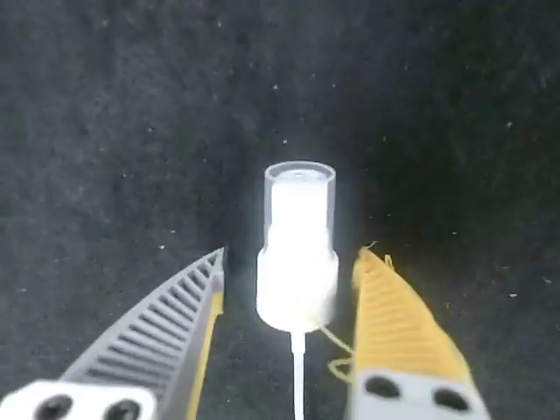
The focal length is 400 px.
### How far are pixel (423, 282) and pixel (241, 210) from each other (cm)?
7.2 centimetres

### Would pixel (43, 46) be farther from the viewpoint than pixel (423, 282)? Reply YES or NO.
NO

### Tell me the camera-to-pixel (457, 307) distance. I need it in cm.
14.9 centimetres

